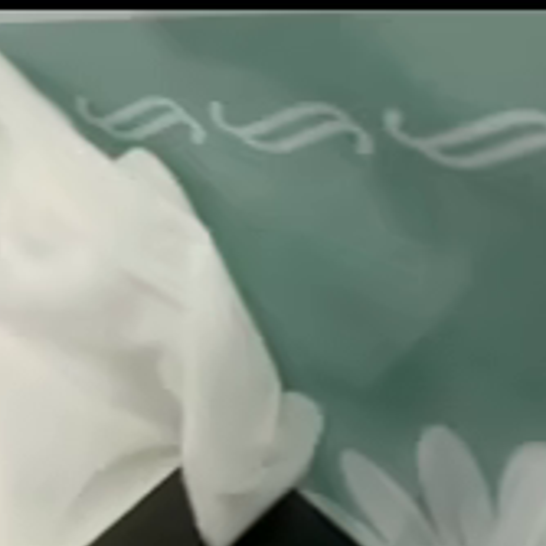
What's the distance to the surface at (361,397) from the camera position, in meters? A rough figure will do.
Depth: 0.17 meters.
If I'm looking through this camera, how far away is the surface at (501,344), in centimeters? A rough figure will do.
About 15 centimeters.
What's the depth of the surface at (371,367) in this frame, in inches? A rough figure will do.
It's about 6 inches away.
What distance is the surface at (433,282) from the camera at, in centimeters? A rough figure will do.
The surface at (433,282) sits about 15 centimeters away.
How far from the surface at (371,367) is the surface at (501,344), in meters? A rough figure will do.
I'd say 0.03 meters.
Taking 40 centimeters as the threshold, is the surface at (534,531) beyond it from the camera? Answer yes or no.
No.
